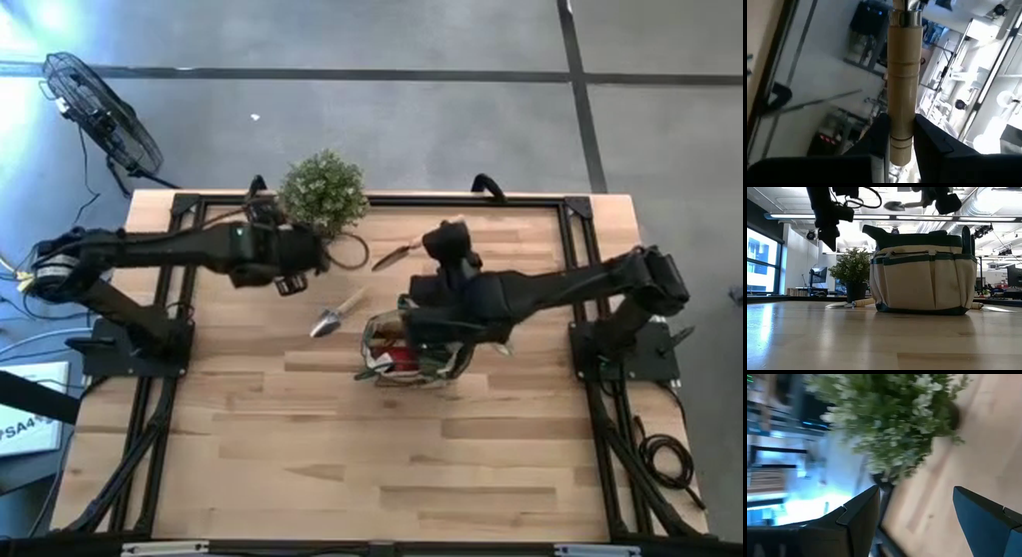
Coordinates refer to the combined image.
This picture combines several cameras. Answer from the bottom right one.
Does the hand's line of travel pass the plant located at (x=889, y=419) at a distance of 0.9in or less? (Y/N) N
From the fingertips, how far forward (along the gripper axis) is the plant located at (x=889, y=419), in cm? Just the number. 6.3
